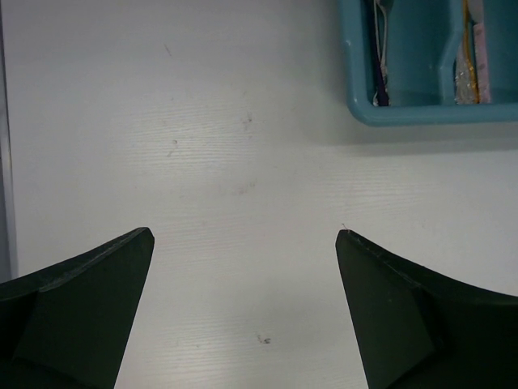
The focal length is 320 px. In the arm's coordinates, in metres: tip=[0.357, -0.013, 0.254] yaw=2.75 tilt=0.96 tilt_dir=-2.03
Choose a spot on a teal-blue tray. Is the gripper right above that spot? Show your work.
Teal-blue tray: at (425, 27)
Where the gripper would land: (231, 227)
Error right in the image ≈ 0.231 m
Error up in the image ≈ 0.242 m
Image right, in the arm's axes = (cos(yaw), sin(yaw)) = (cos(2.75), sin(2.75)) = (-0.924, 0.382)
Image up, in the arm's axes = (-sin(yaw), cos(yaw)) = (-0.382, -0.924)
Move = error right · image right + error up · image up = 0.231 · (-0.924, 0.382) + 0.242 · (-0.382, -0.924) = (-0.306, -0.135) m
New position = tip + move = (0.357, -0.013) + (-0.306, -0.135) = (0.051, -0.148) m
Distance to move = √((-0.306)² + (-0.135)²) = 0.334 m
Lined up (within 0.02 m)? 0.334 ≥ 0.02, so no
